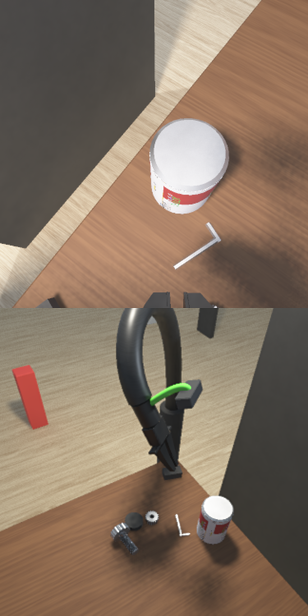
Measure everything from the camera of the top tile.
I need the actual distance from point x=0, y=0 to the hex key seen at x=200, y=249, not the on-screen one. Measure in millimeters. Looks like 432 millimeters.
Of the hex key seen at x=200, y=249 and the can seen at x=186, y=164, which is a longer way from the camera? the hex key
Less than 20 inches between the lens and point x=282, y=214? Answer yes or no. Yes
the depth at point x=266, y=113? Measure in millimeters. 412 millimeters from the camera.
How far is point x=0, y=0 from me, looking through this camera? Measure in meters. Roughly 0.427 meters.
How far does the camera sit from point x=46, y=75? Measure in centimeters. Point x=46, y=75 sits about 58.8 centimeters away.
